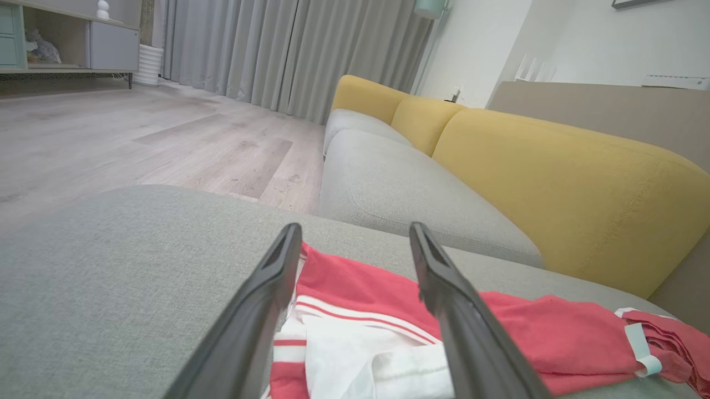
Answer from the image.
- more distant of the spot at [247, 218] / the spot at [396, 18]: The spot at [396, 18].
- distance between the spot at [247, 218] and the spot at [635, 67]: 174 centimeters.
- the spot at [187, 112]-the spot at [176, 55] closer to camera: The spot at [187, 112].
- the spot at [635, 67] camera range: 114 centimeters.
